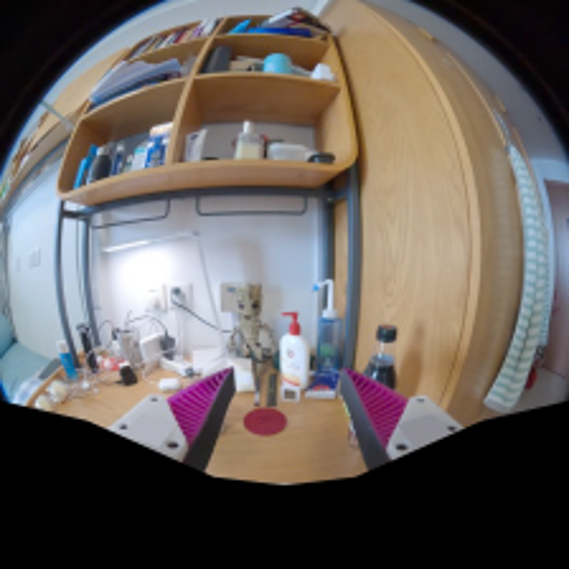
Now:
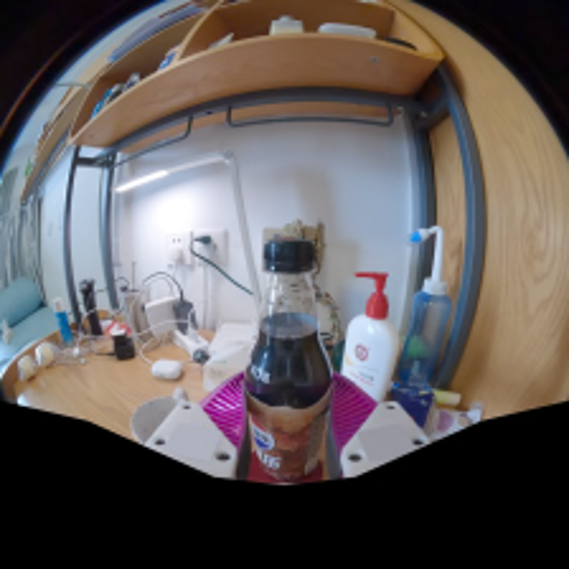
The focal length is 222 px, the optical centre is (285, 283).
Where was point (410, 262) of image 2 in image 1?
[318, 296]
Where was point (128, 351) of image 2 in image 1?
[132, 378]
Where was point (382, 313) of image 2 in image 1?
[298, 331]
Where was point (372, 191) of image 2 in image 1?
[290, 252]
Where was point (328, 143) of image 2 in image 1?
[261, 219]
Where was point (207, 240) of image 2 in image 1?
[177, 291]
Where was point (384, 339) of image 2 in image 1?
[301, 345]
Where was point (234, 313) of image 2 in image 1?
[201, 342]
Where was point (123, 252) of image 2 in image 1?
[102, 298]
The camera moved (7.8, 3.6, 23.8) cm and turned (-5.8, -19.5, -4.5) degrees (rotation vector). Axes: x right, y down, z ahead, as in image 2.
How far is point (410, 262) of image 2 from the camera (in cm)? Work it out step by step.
Same point in image 1: (318, 296)
Lens distortion: too large to triangulate
Depth ≈ 44.2 cm
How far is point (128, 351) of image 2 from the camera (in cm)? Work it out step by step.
Same point in image 1: (132, 378)
Lens distortion: too large to triangulate
Depth ≈ 36.5 cm
